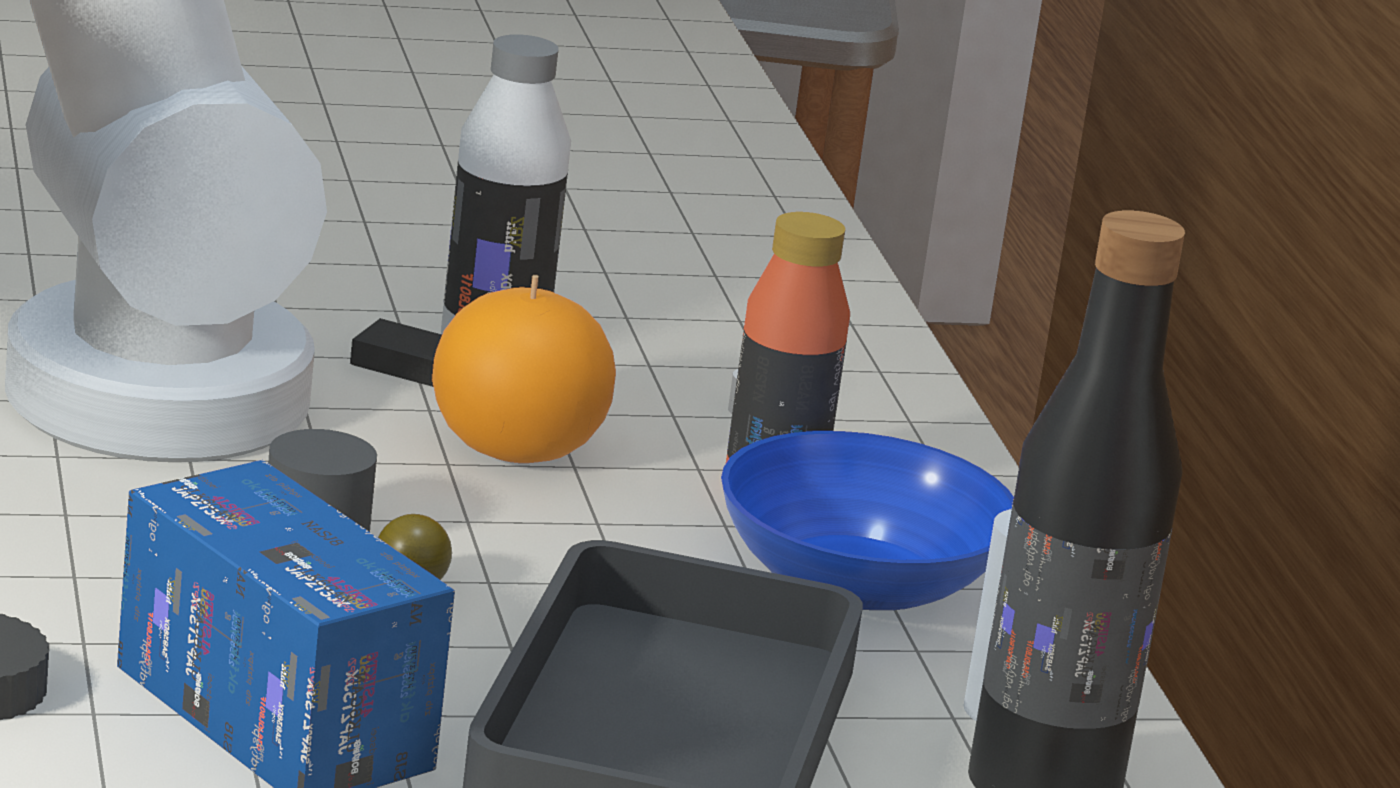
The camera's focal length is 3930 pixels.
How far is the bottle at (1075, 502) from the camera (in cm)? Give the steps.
True size: about 5.9 cm
Edge pixels: (1015, 492), (1173, 519)
Size in the image = sqrt((1173 - 1015)^2 + (519 - 492)^2) = 160 px
Depth = focal length * true size / size in the image = 3930 * 5.9 / 160 = 144.9 cm
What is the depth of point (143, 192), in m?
1.629
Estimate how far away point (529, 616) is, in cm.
158.8
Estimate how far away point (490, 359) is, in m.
1.680
